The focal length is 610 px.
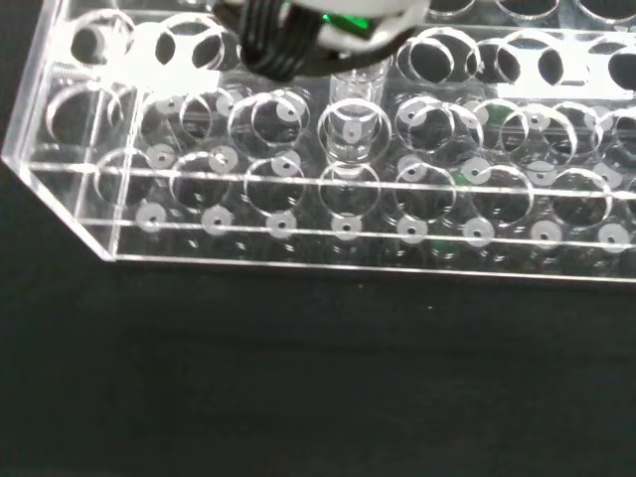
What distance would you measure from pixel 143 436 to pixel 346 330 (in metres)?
0.08

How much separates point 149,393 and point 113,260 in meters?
0.05

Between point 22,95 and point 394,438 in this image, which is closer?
point 22,95

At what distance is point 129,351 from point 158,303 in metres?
0.02

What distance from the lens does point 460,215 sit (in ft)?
0.74

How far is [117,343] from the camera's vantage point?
0.21m

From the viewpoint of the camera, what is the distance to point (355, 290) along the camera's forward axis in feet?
0.73

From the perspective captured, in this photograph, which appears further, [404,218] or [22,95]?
[404,218]

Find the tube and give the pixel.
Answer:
(354, 109)

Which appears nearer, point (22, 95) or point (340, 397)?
point (22, 95)

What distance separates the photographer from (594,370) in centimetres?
21.1

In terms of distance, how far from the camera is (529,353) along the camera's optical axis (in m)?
0.21

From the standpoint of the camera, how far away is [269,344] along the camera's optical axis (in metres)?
0.21

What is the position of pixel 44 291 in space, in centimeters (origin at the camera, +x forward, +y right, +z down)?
(22.3, -10.1, 1.9)

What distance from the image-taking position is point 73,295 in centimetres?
22.2

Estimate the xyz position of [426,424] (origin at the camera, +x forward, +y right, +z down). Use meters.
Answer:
(0.205, 0.036, 0.062)

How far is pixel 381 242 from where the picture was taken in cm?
22.6

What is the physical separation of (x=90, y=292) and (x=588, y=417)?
0.18 m
